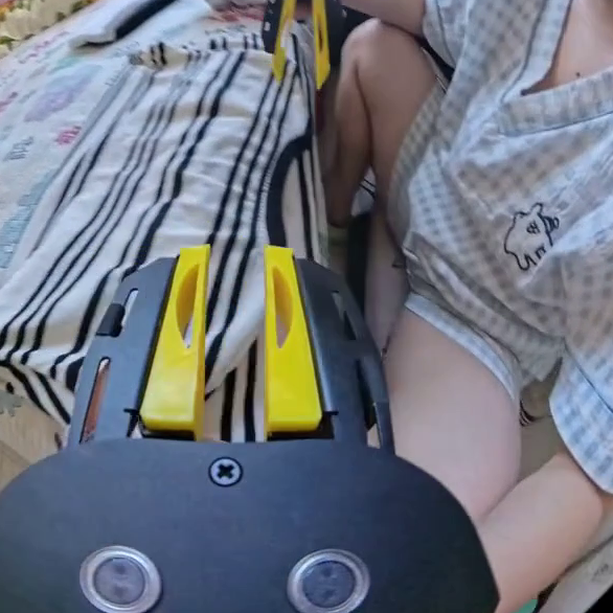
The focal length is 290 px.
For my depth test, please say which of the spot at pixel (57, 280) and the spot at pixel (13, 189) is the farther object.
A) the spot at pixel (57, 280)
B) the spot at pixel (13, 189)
B
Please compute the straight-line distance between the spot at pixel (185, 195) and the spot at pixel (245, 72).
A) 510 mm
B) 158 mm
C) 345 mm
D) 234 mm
D
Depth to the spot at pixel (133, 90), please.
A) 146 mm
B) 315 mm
B
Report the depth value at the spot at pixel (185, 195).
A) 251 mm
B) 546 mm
A
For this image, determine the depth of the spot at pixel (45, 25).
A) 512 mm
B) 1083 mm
A
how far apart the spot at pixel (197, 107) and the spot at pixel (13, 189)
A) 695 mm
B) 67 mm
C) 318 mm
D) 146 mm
C
